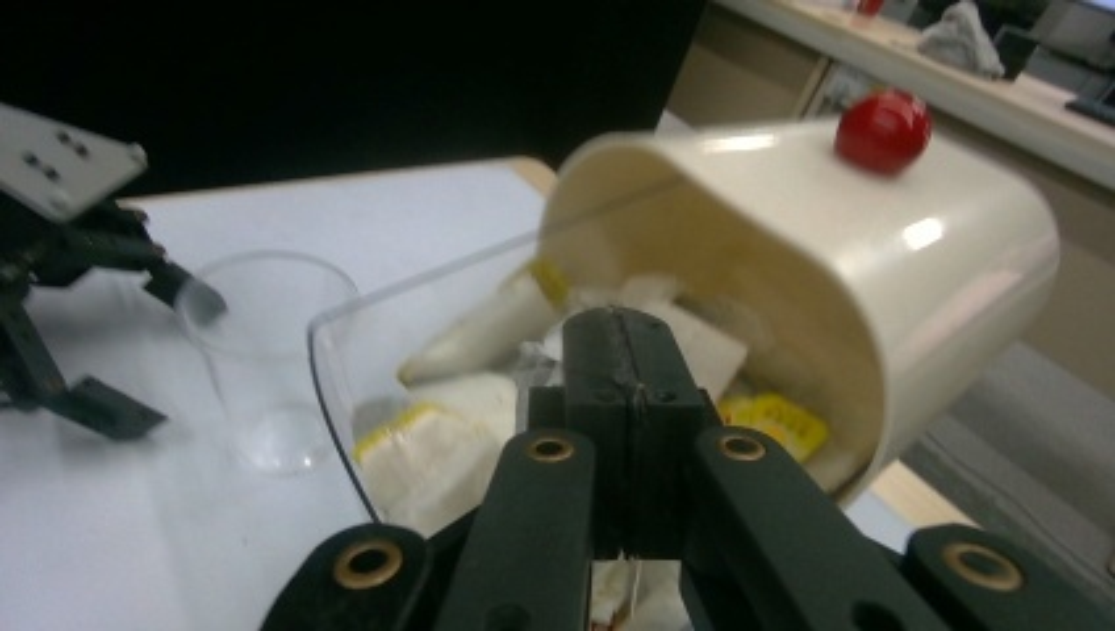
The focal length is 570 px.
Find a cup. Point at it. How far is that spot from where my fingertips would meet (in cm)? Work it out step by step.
Where the fingertips would meet: at (601, 348), depth ≈ 11.2 cm
Cup: at (253, 298), depth ≈ 26.5 cm
Ahead = object depth − fingertip depth = 26.5 − 11.2 = 15.3 cm
Right of the fingertips ≈ -15.0 cm
Down from the fingertips ≈ -1.4 cm
Distance = √(ahead² + right² + down²) = √(15.3² + (-15.0)² + (-1.4)²) = 21.5 cm
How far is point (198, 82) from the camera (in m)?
0.85
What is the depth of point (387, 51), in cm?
101.1
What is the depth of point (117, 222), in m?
0.30
